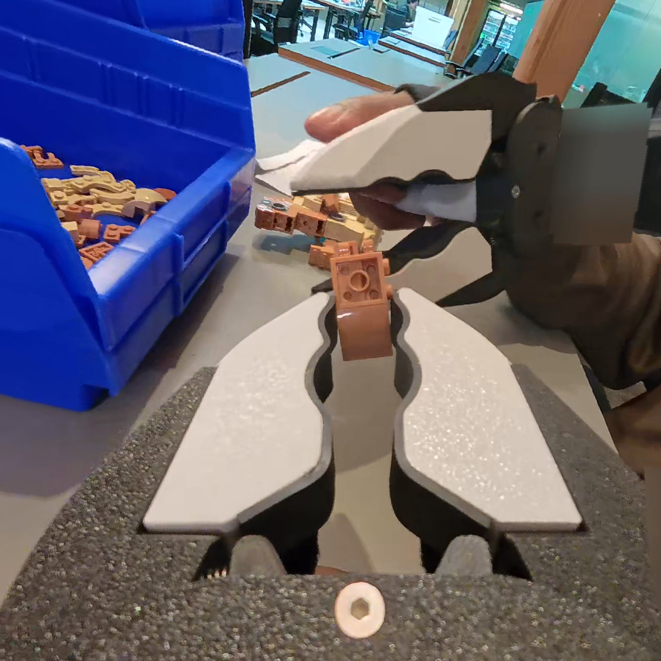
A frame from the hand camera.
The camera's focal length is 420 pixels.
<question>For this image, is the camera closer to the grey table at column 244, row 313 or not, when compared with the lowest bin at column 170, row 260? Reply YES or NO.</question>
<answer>NO</answer>
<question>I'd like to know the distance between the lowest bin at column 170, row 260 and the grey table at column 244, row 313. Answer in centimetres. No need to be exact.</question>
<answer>9 cm</answer>
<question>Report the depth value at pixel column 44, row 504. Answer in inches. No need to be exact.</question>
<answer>7 in</answer>
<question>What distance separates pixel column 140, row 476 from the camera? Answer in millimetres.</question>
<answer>73 mm</answer>
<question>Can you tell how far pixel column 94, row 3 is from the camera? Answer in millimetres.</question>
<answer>283 mm</answer>
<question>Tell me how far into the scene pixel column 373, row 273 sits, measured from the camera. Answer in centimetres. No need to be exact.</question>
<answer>13 cm</answer>
